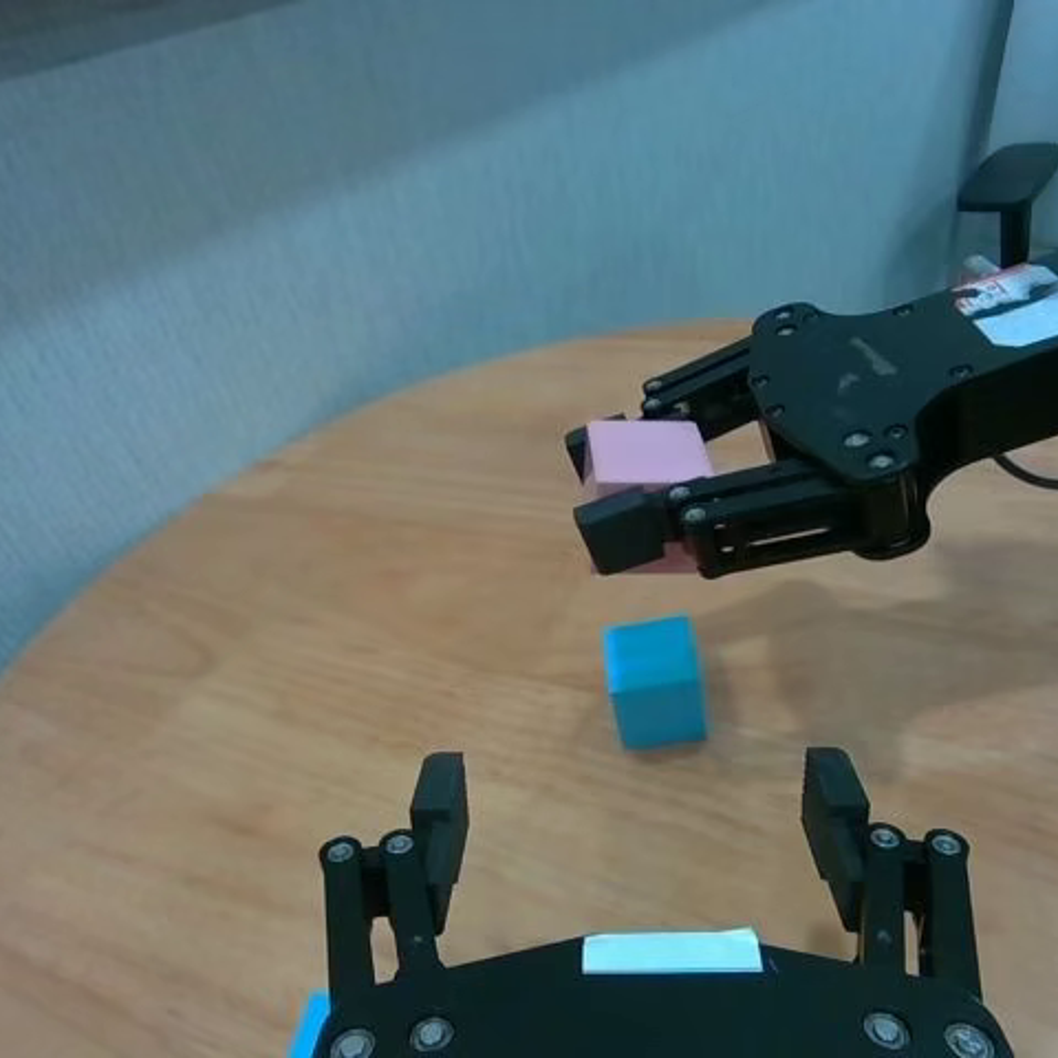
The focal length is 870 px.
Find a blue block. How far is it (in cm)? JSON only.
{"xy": [651, 660], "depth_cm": 28.4}
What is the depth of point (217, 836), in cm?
29.6
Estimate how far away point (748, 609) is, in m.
0.338
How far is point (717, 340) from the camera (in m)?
0.515
